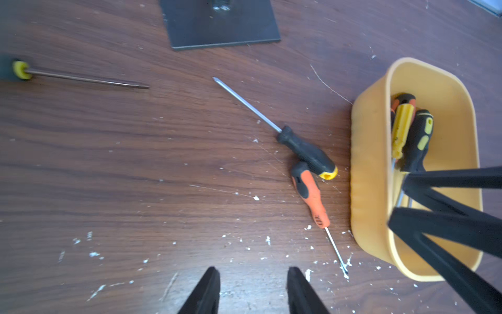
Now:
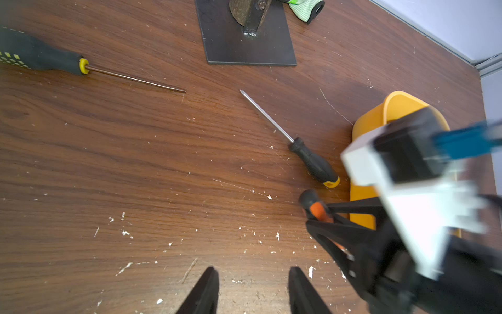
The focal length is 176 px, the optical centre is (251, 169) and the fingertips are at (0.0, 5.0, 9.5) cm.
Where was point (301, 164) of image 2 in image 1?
[292, 156]
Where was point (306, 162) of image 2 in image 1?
[298, 154]
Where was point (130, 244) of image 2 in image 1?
[101, 265]
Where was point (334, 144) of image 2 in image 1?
[330, 129]
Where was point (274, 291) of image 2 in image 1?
[267, 300]
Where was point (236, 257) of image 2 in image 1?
[222, 268]
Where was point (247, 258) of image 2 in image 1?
[235, 267]
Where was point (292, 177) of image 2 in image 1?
[281, 172]
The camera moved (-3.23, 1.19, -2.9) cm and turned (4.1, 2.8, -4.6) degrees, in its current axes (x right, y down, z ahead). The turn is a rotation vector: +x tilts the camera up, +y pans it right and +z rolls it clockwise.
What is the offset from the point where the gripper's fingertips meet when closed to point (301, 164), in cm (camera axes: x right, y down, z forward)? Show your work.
In image 1: (292, 156)
Lens distortion: small
With the camera's turn undone = (292, 156) rotated by (-4.1, -2.8, 4.6) degrees = (283, 172)
Disparity in x = 283 − 301 = -18 px
Pixels from centre = 283 − 251 = 32 px
Depth = (focal length × move right − pixels from centre × move ahead) ÷ disparity = (176 × (-3.23) − 32 × (-2.9)) ÷ (-18) = (-568.48 − (-92.8)) ÷ (-18) = -475.68 ÷ (-18) = 26.4 cm
Right of the camera = (x − centre x) × depth ÷ focal length = (301 − 251) × 26.4 ÷ 176 = 7.5 cm
Down from the camera = (y − centre y) × depth ÷ focal length = (164 − 169) × 26.4 ÷ 176 = -0.8 cm
From the fingertips = (right, down, depth) − fingertips = (7.5, -0.8, 26.4) − (0.0, 5.0, 9.5) = (7.5, -5.8, 16.9) cm
Is that point where the fingertips would close? no
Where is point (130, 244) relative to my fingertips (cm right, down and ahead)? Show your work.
In image 1: (101, 265)
Lens distortion: small
With the camera's turn undone = (101, 265) rotated by (-4.1, -2.8, 4.6) degrees = (70, 273)
Disparity in x = 70 − 130 = -60 px
Pixels from centre = 70 − 251 = -181 px
Depth = (focal length × move right − pixels from centre × move ahead) ÷ disparity = (176 × (-3.23) − (-181) × (-2.9)) ÷ (-60) = (-568.48 − 524.9) ÷ (-60) = -1093.38 ÷ (-60) = 18.2 cm
Right of the camera ≈ -12.5 cm
Down from the camera ≈ 7.2 cm
From the fingertips = (right, down, depth) − fingertips = (-12.5, 7.2, 18.2) − (0.0, 5.0, 9.5) = (-12.5, 2.2, 8.7) cm
Is that point where the fingertips would close? no
